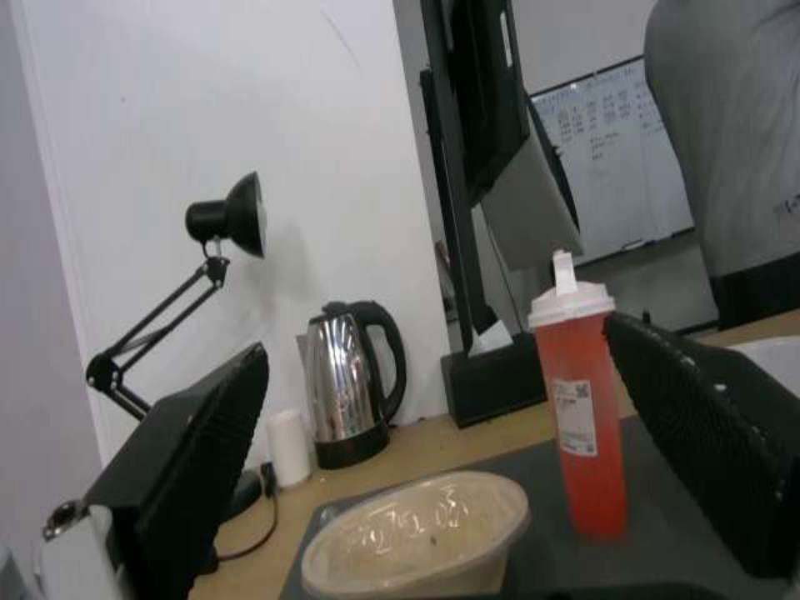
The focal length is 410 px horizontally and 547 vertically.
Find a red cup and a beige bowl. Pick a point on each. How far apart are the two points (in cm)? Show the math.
Red cup: at (584, 417), depth ≈ 40.5 cm
Beige bowl: at (417, 533), depth ≈ 43.5 cm
Difference in the image plane ≈ 19.3 cm
Depth difference = 43.5 - 40.5 = 3.0 cm
Total distance = √(difference in the image plane² + depth difference²) = √(19.3² + 3.0²) = 19.5 cm
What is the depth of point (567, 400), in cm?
41.3
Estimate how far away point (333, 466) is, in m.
0.79
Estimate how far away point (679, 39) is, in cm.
117.2
